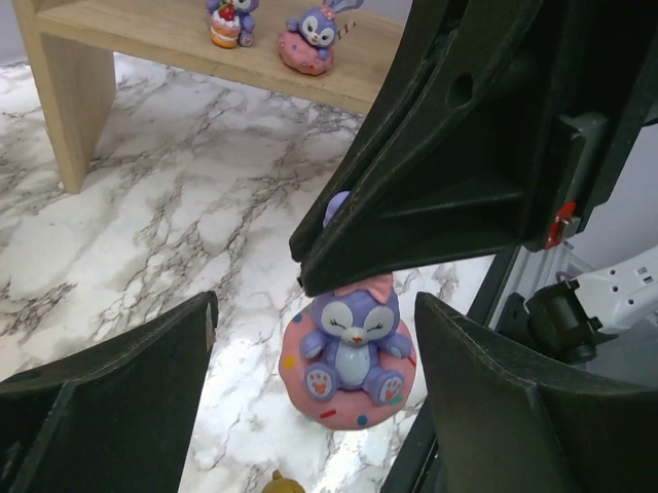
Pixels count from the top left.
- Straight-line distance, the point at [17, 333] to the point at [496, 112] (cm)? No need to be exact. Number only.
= 44
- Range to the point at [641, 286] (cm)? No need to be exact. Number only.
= 39
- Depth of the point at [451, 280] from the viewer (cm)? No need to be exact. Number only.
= 60
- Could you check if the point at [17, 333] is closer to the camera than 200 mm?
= Nope.
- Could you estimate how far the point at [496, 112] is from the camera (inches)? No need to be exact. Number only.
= 5
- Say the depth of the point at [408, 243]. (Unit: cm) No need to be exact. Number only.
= 15
